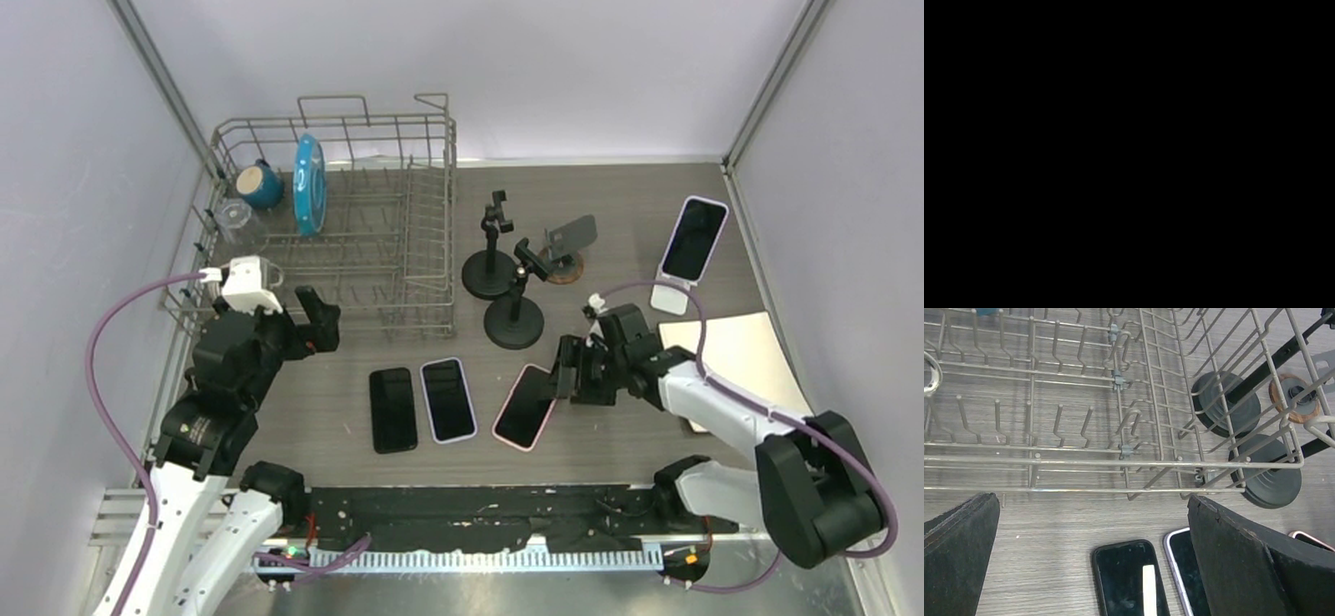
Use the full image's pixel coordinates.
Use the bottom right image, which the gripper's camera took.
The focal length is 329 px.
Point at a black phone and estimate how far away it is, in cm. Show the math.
Location: (1135, 595)
Endpoints: (1099, 609), (1165, 596)
Size in pixels = √((1165 − 1099)² + (609 − 596)²) = 67 px
Real size ≈ 7.6 cm
Distance from the camera = focal length × real size ÷ size in pixels = 329 × 7.6 ÷ 67 = 37.3 cm
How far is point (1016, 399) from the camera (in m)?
0.414
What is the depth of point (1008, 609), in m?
0.331
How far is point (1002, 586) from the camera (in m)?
0.337
